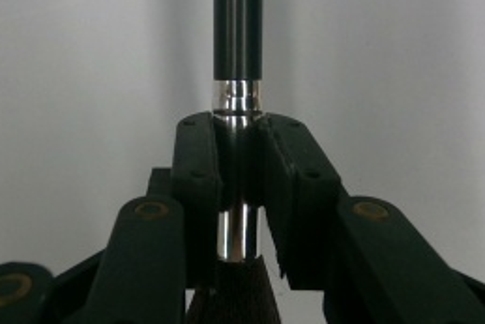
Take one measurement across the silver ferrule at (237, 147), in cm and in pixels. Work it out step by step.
Actual size ≈ 3.9 cm
Opposite edges: (237, 81), (237, 261)
Size in the image = 261 - 81 = 180 px
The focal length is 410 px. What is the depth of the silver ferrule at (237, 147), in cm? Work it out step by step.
Depth = focal length × actual size / size in the image = 410 × 3.9 / 180 = 8.9 cm
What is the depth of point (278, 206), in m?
0.08
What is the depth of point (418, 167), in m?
0.14
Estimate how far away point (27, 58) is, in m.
0.14
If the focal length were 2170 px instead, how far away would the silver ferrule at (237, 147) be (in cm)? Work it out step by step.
Depth = focal length × actual size / size in the image = 2170 × 3.9 / 180 = 47.0 cm
